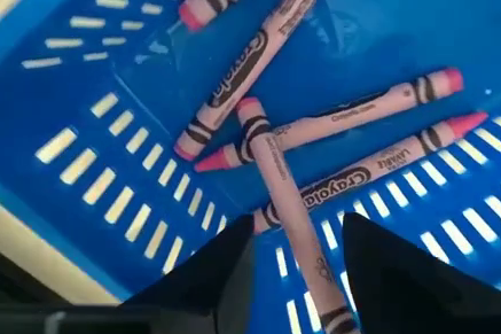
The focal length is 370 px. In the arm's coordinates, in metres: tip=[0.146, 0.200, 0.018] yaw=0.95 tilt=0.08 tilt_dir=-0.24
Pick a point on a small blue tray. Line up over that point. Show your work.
Small blue tray: at (41, 92)
Spot straight below the gripper: (295, 176)
Offset right in the picture ≈ -0.066 m
Offset up in the picture ≈ 0.040 m
Picture right, in the arm's axes = (cos(yaw), sin(yaw)) = (cos(0.95), sin(0.95)) = (0.582, 0.813)
Picture up, in the arm's axes = (-sin(yaw), cos(yaw)) = (-0.813, 0.582)
Move = offset right · picture right + offset up · picture up = -0.066 · (0.582, 0.813) + 0.040 · (-0.813, 0.582) = (-0.071, -0.030) m
Goal = tip + move = (0.146, 0.200) + (-0.071, -0.030) = (0.075, 0.170) m
Distance to move = √((-0.071)² + (-0.030)²) = 0.077 m
Lined up before the move (within 0.02 m)? 0.077 ≥ 0.02, so no
